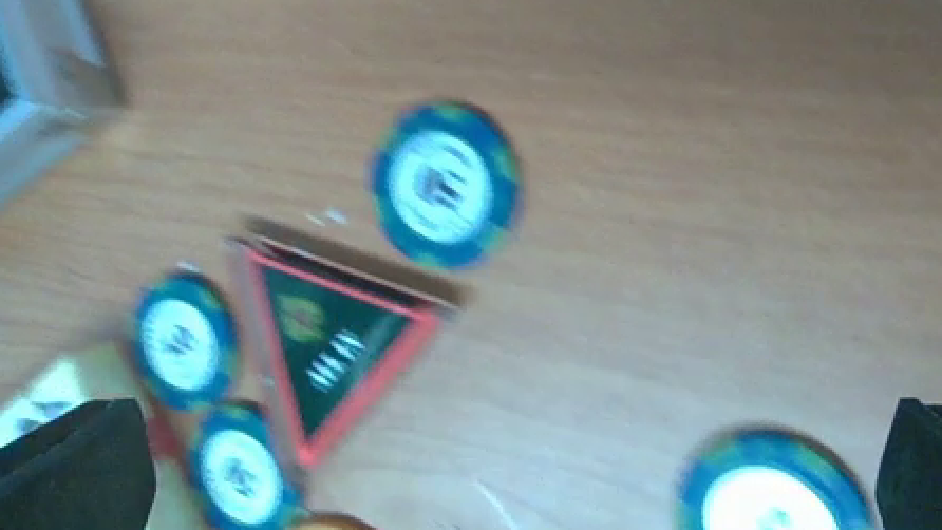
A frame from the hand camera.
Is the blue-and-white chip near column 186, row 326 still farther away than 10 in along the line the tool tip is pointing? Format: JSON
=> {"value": false}
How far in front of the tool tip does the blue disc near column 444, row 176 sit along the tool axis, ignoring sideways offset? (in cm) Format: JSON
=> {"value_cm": 10.6}
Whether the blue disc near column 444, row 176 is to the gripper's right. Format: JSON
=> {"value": false}
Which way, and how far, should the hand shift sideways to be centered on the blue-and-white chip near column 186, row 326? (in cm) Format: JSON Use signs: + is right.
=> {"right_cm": -9.4}
